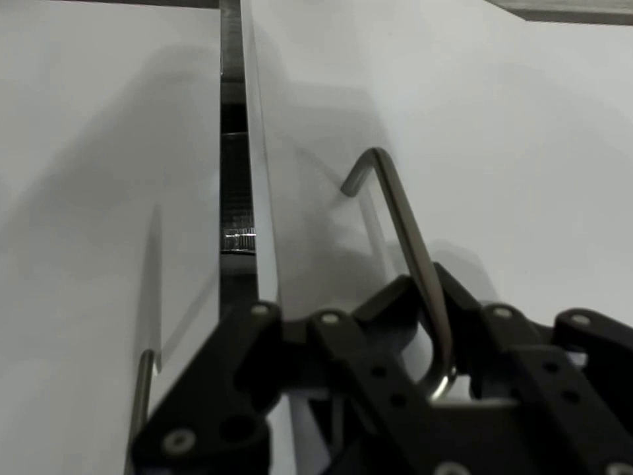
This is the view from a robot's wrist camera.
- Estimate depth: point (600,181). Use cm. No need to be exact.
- 48 cm
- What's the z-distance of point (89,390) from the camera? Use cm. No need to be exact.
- 28 cm
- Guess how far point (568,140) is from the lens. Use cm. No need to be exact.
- 53 cm
